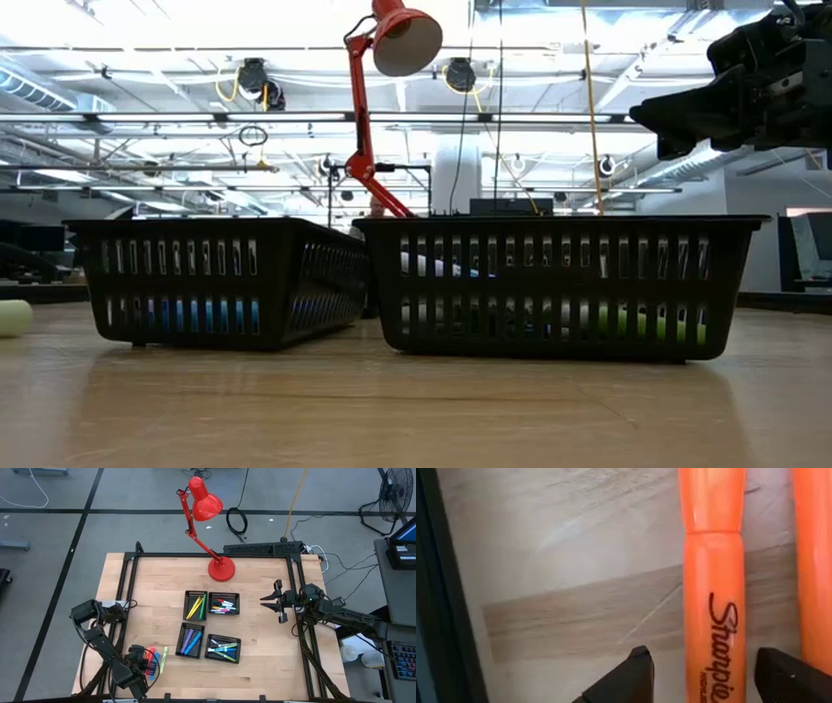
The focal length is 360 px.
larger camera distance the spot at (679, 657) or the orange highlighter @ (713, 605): The spot at (679, 657)
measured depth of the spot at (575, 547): 12cm
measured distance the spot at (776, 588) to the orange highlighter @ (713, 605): 2cm
